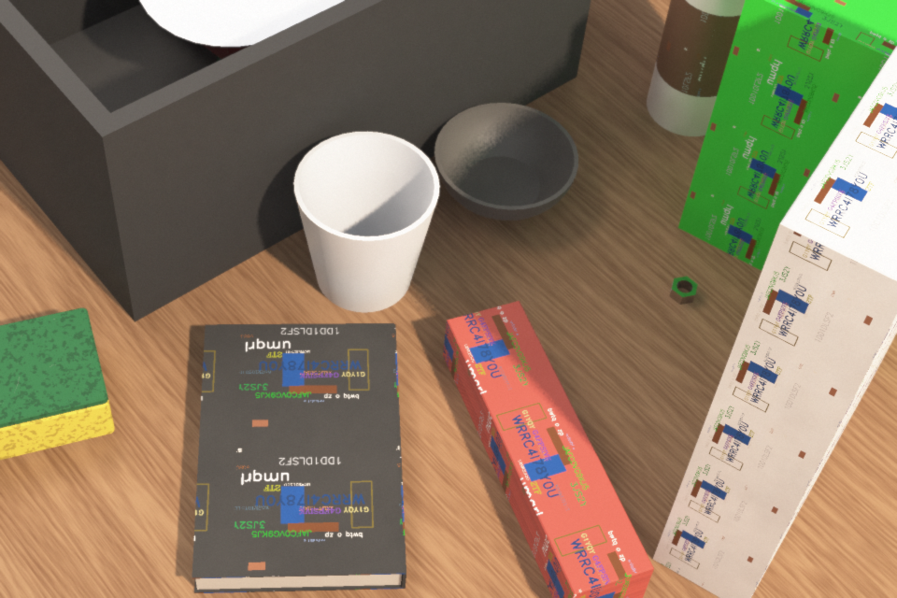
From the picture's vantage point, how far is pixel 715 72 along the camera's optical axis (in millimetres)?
1017

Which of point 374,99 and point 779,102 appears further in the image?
point 374,99

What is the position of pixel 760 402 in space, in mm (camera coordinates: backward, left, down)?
(-705, -149, 49)

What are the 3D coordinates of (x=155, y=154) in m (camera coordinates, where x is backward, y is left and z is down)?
(-0.840, 0.167, -0.082)

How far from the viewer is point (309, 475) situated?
0.855 metres

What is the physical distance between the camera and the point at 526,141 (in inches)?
40.78

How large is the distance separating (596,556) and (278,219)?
312 mm

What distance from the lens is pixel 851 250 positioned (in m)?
0.610

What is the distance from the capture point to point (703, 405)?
926mm

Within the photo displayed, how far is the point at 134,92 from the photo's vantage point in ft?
3.456

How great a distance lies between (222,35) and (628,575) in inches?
16.79

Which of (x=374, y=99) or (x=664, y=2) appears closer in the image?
(x=374, y=99)

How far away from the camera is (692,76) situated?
1.021m

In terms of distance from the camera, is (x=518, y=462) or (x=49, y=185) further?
(x=49, y=185)

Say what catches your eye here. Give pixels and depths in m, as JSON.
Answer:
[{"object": "cup", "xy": [365, 204], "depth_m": 0.964}, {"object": "box", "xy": [544, 458], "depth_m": 0.849}]

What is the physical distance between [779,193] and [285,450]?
351 mm

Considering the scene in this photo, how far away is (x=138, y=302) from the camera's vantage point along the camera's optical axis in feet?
3.034

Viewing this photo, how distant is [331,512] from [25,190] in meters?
0.331
